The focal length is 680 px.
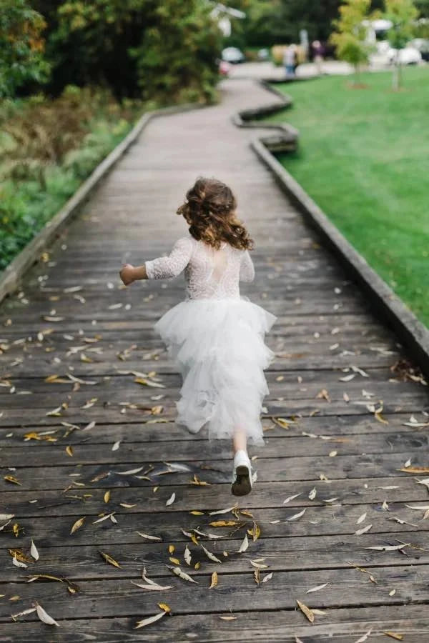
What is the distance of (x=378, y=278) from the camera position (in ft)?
22.8

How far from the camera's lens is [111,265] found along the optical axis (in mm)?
8289

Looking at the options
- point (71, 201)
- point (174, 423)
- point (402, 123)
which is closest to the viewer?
point (174, 423)

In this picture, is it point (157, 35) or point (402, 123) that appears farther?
point (157, 35)

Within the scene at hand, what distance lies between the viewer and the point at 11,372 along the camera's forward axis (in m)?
5.59

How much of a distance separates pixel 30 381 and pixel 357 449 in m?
2.63

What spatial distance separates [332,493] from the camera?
12.8 feet

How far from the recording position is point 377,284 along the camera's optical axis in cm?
679

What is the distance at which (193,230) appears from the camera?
3.89 m

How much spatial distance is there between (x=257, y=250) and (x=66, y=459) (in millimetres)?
4958

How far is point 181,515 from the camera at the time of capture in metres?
3.75

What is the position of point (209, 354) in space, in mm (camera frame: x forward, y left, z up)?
(3949, 31, -188)

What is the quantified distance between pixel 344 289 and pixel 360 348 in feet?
4.94

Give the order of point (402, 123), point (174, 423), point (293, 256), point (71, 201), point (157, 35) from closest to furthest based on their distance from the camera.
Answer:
point (174, 423)
point (293, 256)
point (71, 201)
point (402, 123)
point (157, 35)

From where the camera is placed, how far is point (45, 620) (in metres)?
3.01

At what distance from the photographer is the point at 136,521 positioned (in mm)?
3703

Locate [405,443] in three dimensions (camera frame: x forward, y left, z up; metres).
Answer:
(4.40, -1.23, -0.78)

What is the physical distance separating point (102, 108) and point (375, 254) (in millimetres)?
18399

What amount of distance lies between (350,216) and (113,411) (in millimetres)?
7104

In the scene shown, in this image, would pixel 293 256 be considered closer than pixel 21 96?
Yes

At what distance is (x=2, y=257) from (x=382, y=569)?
698 cm

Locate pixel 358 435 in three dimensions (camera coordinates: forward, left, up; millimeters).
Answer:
(4520, -953, -755)
